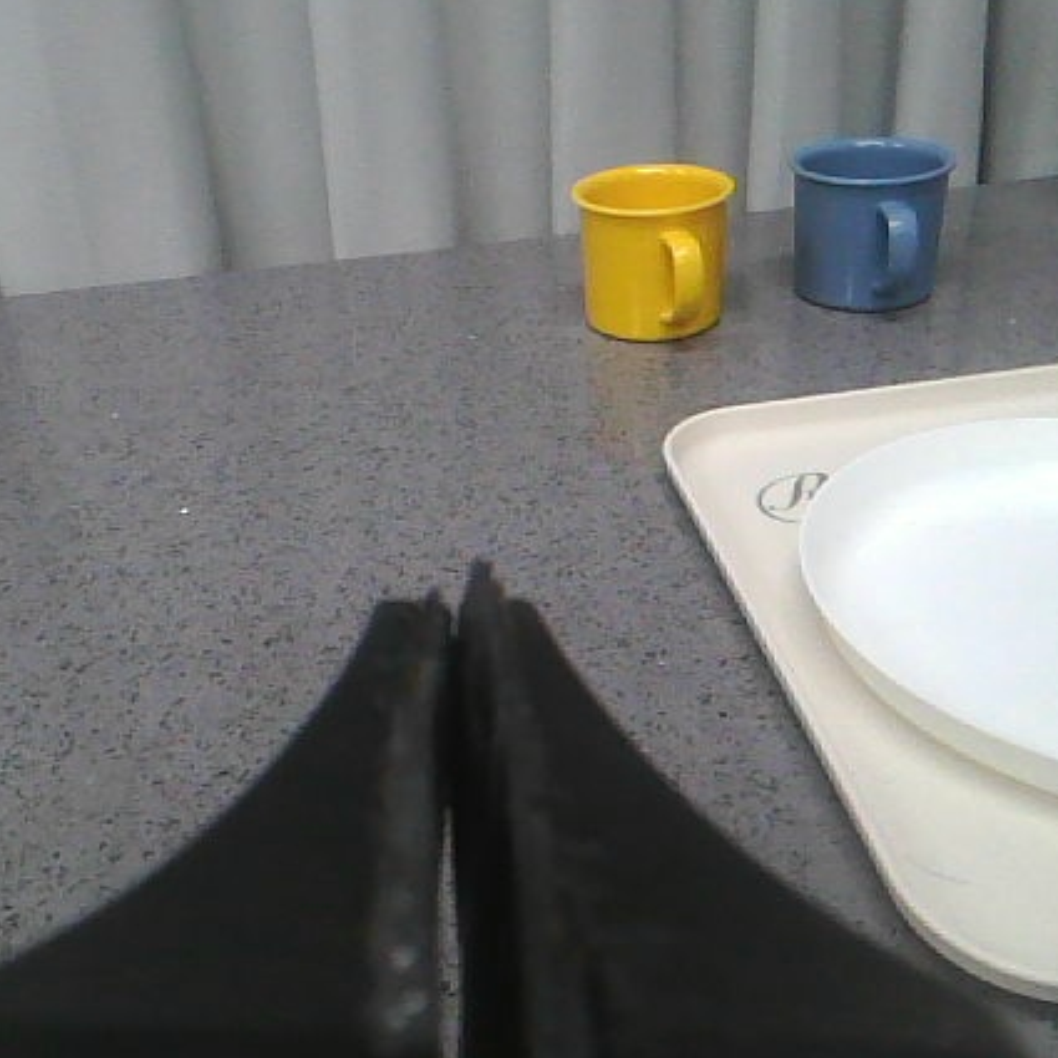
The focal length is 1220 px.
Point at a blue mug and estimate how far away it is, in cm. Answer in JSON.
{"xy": [870, 192], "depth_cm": 56.3}
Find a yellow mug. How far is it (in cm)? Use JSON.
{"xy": [653, 217], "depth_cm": 54.8}
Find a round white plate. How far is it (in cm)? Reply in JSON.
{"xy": [1036, 583], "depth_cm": 38.5}
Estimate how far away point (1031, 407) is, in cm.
48.9
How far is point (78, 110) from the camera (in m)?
0.680
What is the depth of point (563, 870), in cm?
6.9
